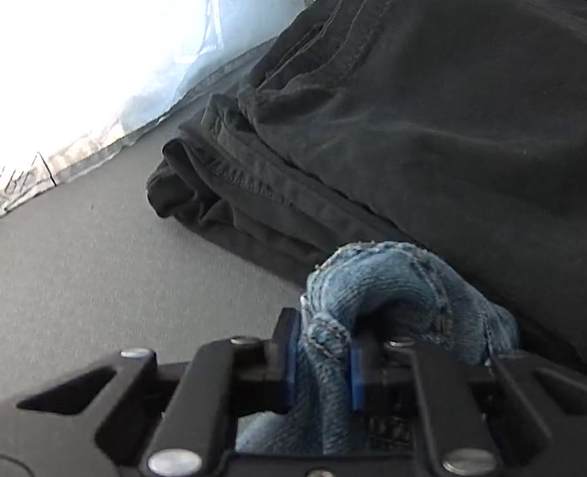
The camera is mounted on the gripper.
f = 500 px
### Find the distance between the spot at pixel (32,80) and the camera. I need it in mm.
About 374 mm from the camera.

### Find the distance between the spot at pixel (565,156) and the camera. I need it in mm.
About 223 mm from the camera.

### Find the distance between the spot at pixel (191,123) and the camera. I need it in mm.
About 344 mm from the camera.

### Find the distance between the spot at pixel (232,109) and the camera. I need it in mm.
About 309 mm from the camera.

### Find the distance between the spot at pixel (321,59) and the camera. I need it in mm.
About 332 mm from the camera.

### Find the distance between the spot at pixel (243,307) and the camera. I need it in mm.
About 303 mm from the camera.

